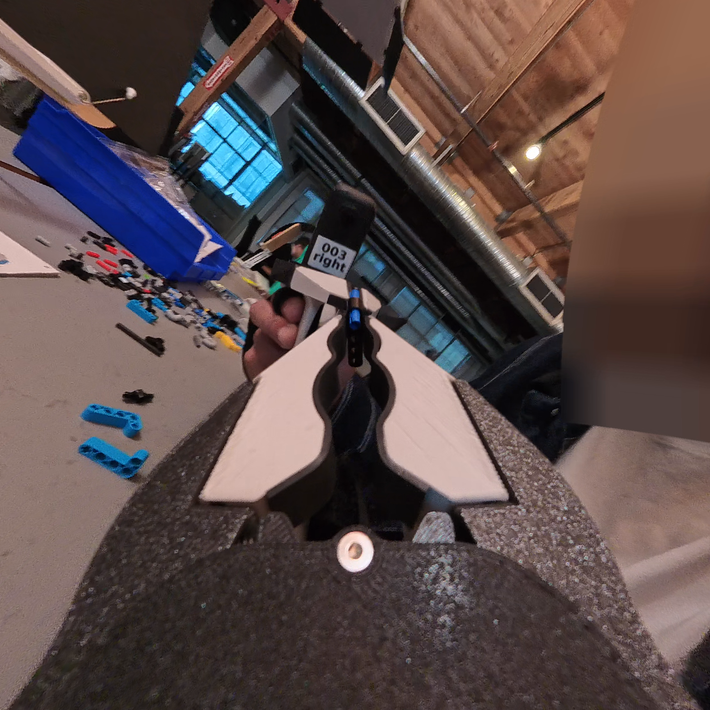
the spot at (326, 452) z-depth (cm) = 7.3
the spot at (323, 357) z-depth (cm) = 10.5
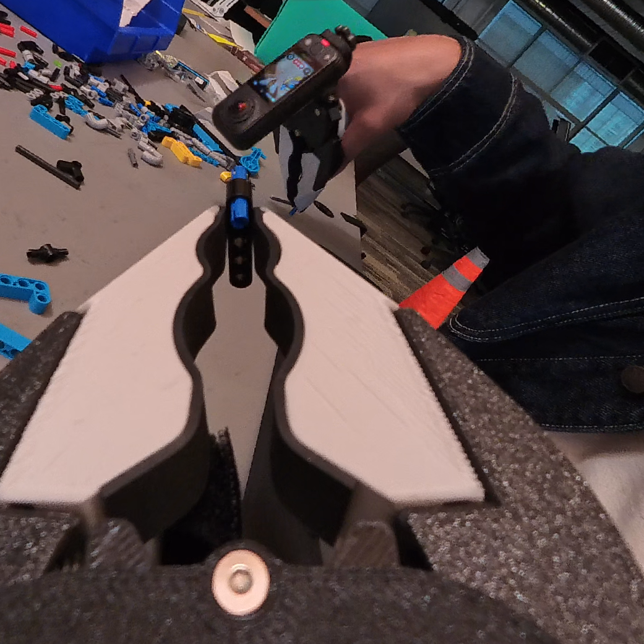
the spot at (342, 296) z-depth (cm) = 10.0
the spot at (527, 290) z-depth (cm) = 38.2
